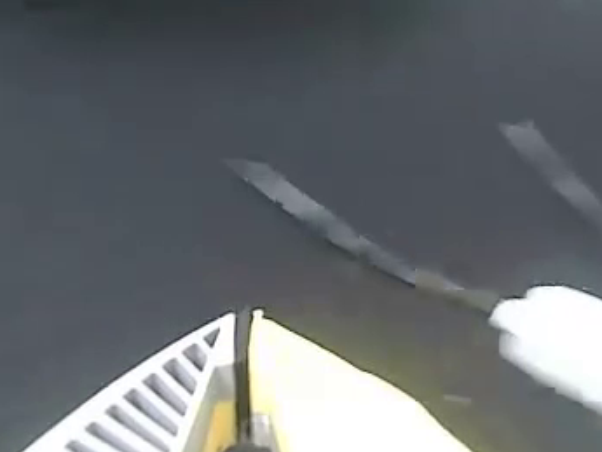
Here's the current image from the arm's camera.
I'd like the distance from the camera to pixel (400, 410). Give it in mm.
103 millimeters.

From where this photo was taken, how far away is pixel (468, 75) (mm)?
395 millimeters.

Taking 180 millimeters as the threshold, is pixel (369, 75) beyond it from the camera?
Yes.

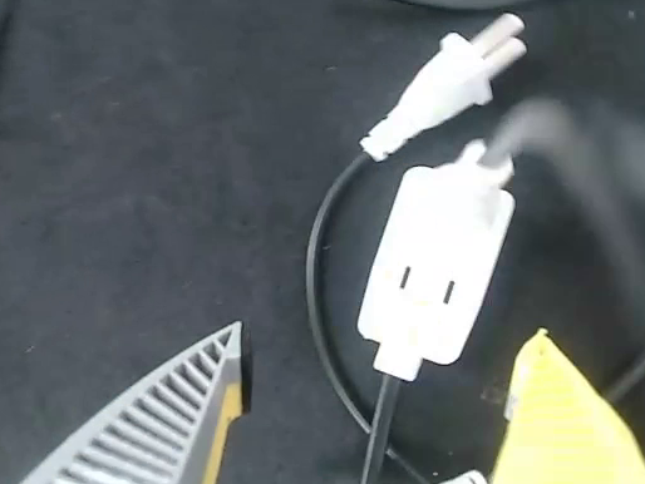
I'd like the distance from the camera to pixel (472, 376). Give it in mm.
175 millimeters.

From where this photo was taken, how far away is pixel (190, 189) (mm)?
183 millimeters.

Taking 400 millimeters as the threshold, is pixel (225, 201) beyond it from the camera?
No.

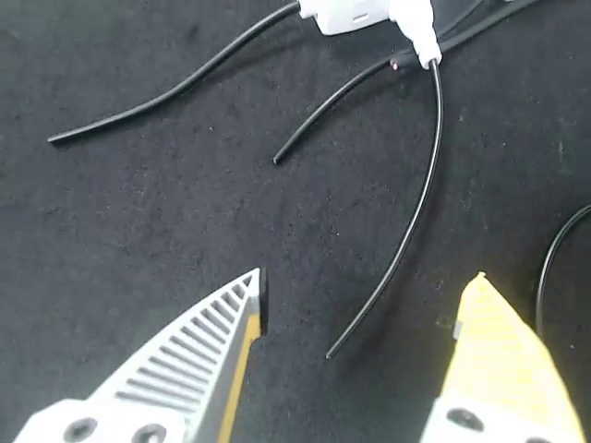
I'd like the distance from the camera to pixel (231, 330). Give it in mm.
102 millimeters.

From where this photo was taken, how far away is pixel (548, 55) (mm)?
196 millimeters.

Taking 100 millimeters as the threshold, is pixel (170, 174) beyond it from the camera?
Yes.

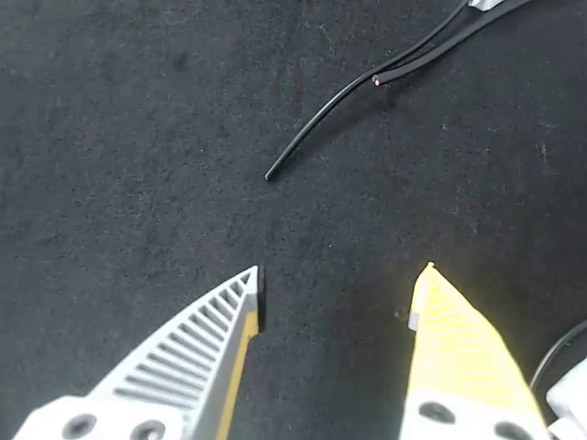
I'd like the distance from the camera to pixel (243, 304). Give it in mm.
111 millimeters.

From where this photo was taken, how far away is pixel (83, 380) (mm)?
172 millimeters.

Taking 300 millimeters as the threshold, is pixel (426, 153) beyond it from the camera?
No.

